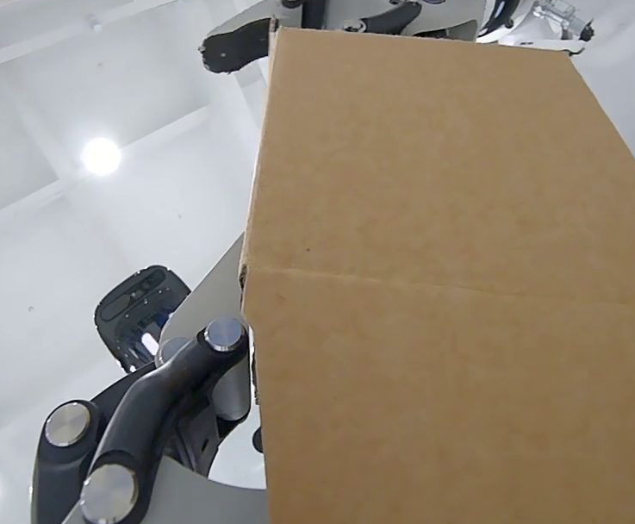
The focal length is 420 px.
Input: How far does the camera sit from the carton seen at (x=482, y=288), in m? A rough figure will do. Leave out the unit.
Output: 0.07
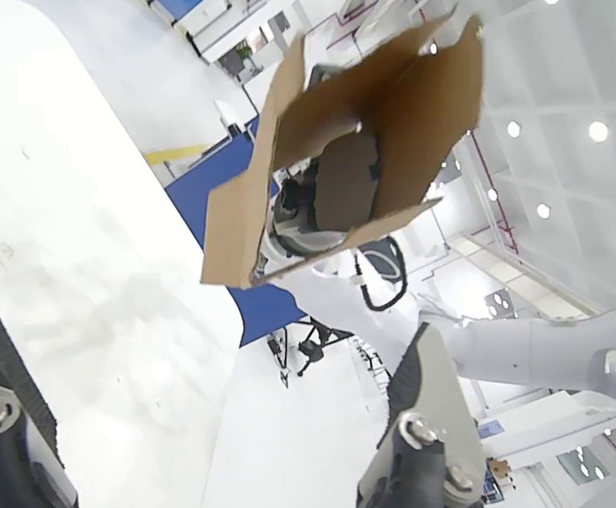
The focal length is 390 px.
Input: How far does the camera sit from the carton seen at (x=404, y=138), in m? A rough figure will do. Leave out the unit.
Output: 0.20
